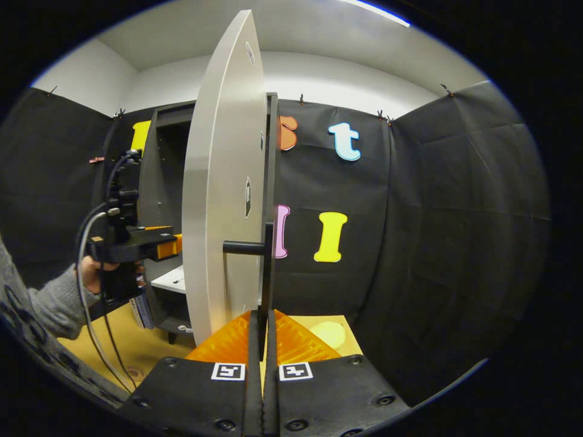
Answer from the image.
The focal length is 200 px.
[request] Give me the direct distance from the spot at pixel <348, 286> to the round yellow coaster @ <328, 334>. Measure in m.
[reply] 0.413
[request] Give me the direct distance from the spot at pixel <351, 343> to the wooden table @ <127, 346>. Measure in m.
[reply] 0.840
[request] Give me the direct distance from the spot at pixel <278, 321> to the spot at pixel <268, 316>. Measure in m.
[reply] 0.009
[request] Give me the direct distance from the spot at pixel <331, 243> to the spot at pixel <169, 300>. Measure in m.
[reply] 0.745
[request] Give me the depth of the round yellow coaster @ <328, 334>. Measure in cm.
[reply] 53.5
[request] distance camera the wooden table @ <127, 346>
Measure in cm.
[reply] 36.2
